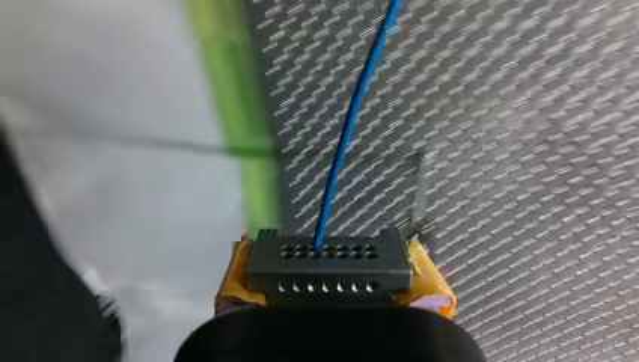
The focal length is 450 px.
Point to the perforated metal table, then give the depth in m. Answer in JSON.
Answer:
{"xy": [529, 151], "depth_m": 0.392}

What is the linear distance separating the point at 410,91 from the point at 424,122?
3.2 centimetres

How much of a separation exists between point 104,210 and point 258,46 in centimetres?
32.8

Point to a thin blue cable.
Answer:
(347, 136)

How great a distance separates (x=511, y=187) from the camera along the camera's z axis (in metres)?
0.414

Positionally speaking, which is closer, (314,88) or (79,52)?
(314,88)

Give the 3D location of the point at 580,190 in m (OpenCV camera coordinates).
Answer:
(0.227, -0.003, 0.398)

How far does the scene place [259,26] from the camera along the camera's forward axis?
1.304 ft

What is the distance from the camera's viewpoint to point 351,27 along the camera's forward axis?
1.239 feet

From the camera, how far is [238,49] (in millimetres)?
414

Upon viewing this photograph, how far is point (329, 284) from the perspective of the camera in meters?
0.119

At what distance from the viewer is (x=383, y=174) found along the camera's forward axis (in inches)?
17.36

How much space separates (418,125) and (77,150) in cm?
40.0

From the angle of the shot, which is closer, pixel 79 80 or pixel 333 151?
pixel 333 151

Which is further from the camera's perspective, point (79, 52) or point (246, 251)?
point (79, 52)

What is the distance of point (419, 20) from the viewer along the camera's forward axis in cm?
36.1

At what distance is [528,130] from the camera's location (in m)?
0.383

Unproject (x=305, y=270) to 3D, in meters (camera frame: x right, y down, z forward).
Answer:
(-0.004, 0.020, 0.118)
